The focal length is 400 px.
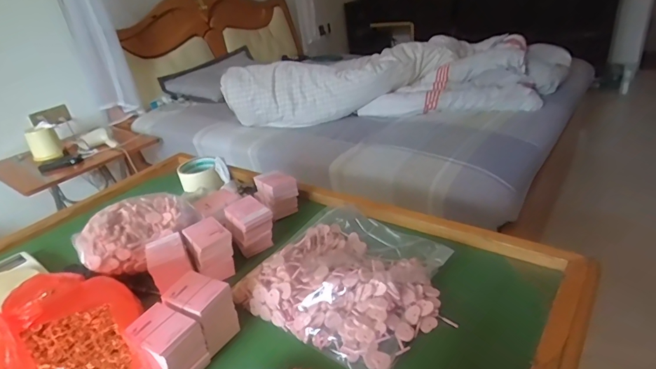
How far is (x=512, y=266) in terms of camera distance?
520 mm

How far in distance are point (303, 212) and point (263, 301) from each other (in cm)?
25.8

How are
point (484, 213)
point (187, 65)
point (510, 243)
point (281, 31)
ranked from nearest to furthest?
point (510, 243)
point (484, 213)
point (187, 65)
point (281, 31)

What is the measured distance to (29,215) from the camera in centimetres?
182.9

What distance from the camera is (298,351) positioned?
43.5 centimetres

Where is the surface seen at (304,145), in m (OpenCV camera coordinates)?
(-0.081, -0.135, 1.384)

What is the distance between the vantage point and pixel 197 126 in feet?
5.841

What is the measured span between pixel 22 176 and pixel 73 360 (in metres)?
1.385

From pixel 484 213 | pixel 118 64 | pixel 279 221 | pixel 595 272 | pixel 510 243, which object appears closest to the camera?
pixel 595 272

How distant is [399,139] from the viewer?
4.823 feet

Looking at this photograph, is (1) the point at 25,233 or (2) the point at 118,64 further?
(2) the point at 118,64

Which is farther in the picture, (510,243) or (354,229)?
(354,229)

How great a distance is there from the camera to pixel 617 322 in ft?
3.610

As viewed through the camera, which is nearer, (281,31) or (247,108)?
(247,108)

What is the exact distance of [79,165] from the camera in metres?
1.585

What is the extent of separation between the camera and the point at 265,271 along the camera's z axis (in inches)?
19.94

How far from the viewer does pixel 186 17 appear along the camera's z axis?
6.689 feet

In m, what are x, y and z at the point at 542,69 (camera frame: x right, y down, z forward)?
(0.766, -0.412, 1.430)

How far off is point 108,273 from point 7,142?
5.436ft

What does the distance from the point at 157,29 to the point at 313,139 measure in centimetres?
113.0

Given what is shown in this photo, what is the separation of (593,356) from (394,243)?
2.940 feet

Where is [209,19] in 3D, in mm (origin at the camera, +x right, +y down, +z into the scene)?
(-629, -876, 2130)

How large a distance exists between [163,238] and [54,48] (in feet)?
5.453
